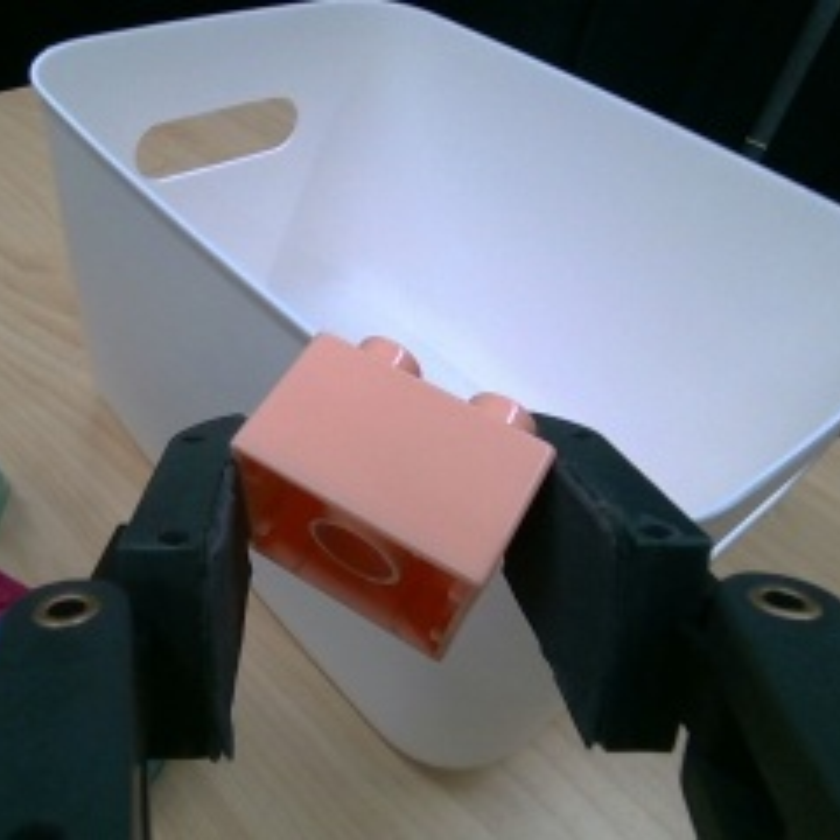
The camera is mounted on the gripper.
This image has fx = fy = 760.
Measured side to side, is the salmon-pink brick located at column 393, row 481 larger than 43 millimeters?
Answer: no
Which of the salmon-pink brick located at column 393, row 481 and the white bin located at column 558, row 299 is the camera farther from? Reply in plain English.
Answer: Between the white bin located at column 558, row 299 and the salmon-pink brick located at column 393, row 481, the one that lies farther from the camera is the white bin.
